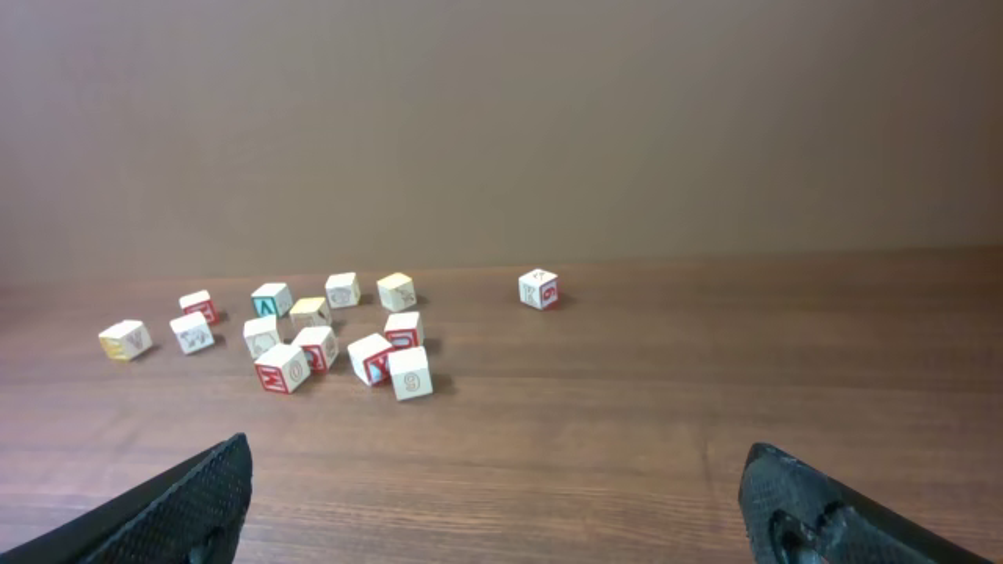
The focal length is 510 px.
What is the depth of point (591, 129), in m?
0.56
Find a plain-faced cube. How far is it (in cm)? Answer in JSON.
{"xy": [123, 339], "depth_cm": 51.8}
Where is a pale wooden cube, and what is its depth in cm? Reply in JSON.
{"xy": [190, 328], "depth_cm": 52.0}
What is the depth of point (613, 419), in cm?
37.3
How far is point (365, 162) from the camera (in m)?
0.61
